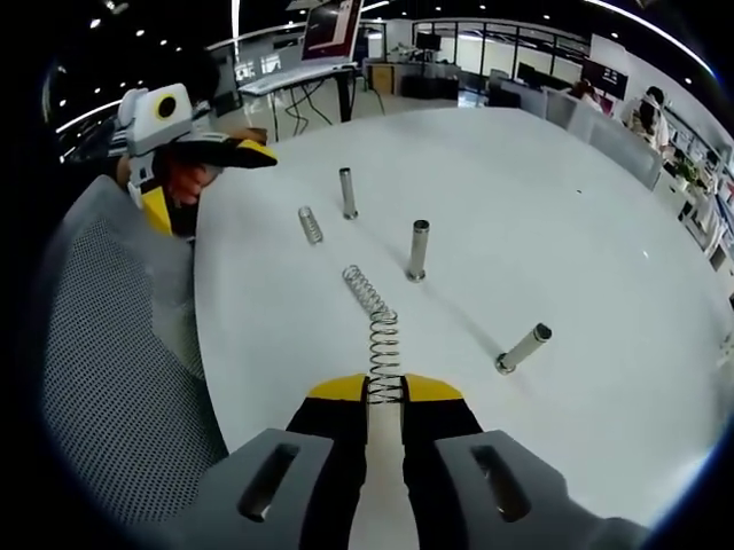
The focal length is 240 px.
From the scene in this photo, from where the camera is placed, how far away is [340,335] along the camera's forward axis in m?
0.180

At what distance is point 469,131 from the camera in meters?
0.475

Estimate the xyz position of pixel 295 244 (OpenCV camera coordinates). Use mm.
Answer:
(-86, -28, 247)

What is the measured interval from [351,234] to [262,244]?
0.103m

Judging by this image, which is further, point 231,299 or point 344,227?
point 344,227

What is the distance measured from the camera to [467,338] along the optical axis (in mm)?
171

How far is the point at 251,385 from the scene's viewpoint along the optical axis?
153 mm

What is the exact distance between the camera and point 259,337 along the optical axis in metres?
0.179

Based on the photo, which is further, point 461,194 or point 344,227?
point 461,194

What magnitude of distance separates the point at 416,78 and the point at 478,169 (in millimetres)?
4620

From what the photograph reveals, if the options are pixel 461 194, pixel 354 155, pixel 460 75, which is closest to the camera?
pixel 461 194

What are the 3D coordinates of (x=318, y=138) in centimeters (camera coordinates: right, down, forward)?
(-12.6, -28.7, 46.0)

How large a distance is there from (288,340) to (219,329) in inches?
2.92

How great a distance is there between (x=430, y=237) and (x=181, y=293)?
0.287 m

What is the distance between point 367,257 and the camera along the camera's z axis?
0.229 metres

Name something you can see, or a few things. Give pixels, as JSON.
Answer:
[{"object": "mesh chair seat", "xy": [103, 378]}]

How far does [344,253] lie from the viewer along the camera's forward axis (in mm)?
234

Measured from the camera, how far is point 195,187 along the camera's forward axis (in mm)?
209
